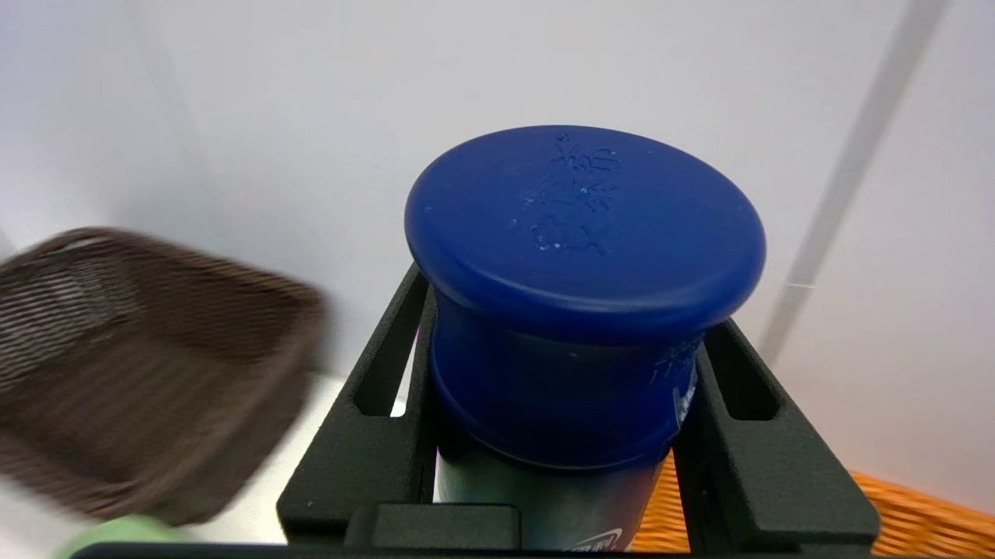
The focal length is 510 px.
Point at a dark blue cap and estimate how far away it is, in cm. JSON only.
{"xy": [585, 237], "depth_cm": 6.3}
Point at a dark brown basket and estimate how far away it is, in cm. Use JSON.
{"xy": [157, 336], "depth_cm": 49.3}
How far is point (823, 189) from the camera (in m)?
0.221
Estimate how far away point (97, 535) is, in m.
0.341
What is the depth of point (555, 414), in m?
0.068
